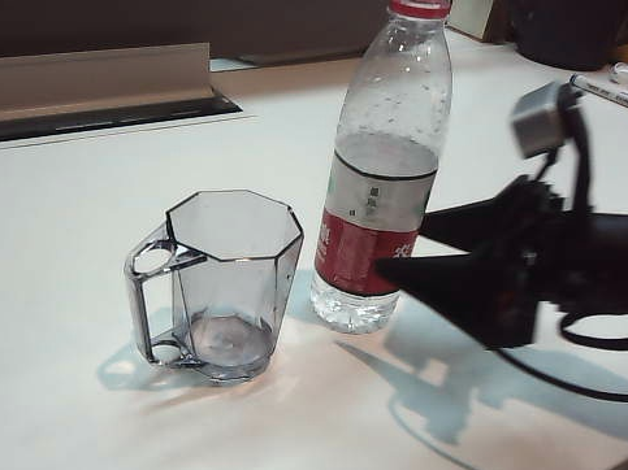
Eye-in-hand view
**Question:** Measure the width of the mug at (230, 243) from the image.
**Answer:** 0.098 m

